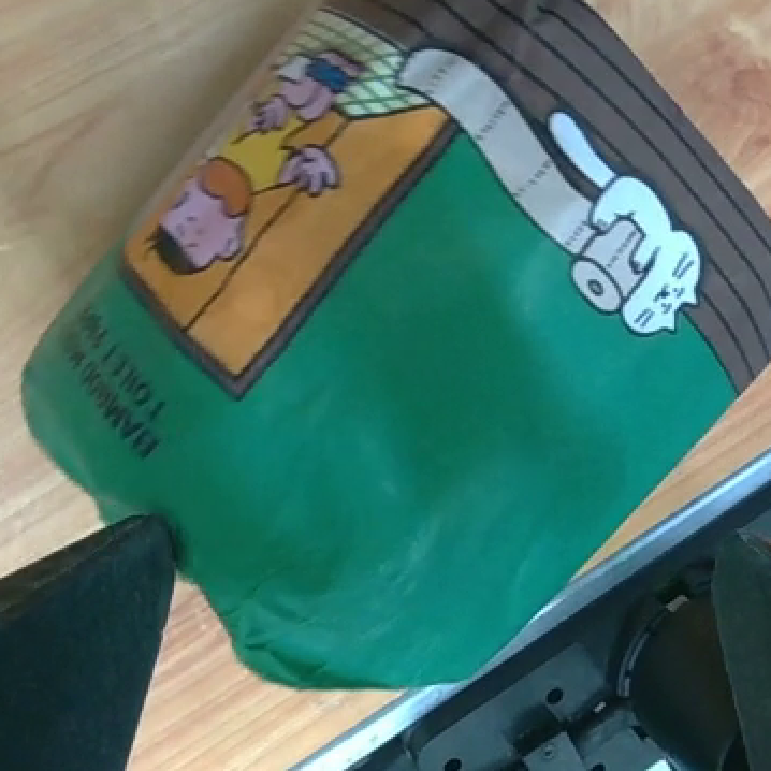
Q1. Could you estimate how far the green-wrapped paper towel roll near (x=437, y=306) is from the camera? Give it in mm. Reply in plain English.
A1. Relative to the camera, the green-wrapped paper towel roll near (x=437, y=306) sits at a depth of 143 mm.

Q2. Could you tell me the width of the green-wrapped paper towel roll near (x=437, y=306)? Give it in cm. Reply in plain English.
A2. The green-wrapped paper towel roll near (x=437, y=306) is approximately 10.7 cm in width.

